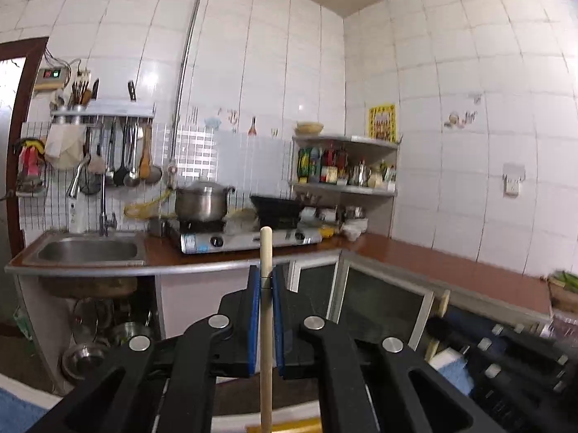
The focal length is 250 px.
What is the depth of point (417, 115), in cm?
139.2
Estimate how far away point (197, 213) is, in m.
1.071
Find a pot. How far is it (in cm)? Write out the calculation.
Location: (200, 202)
Endpoints: (175, 199), (227, 202)
Span in the image = √((227 − 175)² + (202 − 199)²) = 52 px
Physical span ≈ 23.6 cm
Depth = focal length × physical span / span in the image = 250 × 23.6 / 52 = 113.5 cm
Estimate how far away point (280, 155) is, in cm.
171.3
